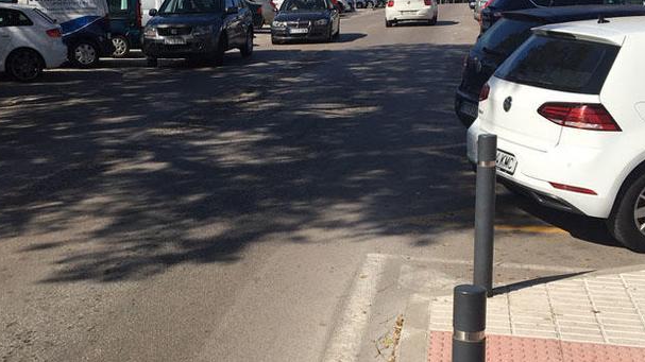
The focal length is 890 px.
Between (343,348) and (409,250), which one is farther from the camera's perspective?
(409,250)

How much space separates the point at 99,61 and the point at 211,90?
6.38 m

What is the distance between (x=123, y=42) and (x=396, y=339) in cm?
1760

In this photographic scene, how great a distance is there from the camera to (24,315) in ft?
17.2

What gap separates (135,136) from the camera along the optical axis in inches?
430

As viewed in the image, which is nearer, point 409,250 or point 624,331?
point 624,331

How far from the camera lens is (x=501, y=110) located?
22.8ft

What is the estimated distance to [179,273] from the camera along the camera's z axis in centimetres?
601

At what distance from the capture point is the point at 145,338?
494cm

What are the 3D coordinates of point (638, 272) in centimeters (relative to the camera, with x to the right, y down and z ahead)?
(201, 58, 586)

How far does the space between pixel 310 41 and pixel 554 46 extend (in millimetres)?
19693

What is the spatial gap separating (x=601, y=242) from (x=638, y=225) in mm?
522

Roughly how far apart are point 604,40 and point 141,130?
656 centimetres

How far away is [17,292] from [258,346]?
1.77 meters

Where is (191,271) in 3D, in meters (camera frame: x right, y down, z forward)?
(-0.89, 0.62, 6.06)

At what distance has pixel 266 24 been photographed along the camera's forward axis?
35.5m

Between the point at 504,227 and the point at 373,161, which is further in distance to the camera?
the point at 373,161

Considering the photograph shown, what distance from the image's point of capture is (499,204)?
7.99 meters

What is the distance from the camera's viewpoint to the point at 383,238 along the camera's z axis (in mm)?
6889

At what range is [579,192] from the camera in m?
6.24

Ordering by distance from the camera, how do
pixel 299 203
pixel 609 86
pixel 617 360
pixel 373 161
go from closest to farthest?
1. pixel 617 360
2. pixel 609 86
3. pixel 299 203
4. pixel 373 161

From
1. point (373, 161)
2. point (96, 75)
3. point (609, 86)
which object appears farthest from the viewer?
point (96, 75)

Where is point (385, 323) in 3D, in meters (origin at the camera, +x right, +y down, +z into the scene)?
(0.37, 0.83, 5.28)
